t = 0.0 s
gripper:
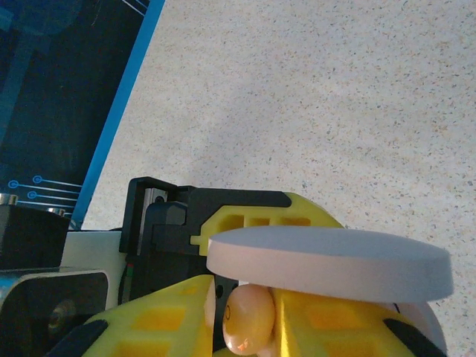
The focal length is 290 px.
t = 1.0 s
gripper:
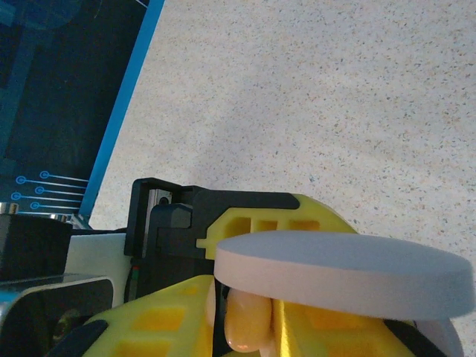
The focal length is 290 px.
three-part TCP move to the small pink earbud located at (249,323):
right 0.1 inches, down 0.2 inches and back 0.4 inches
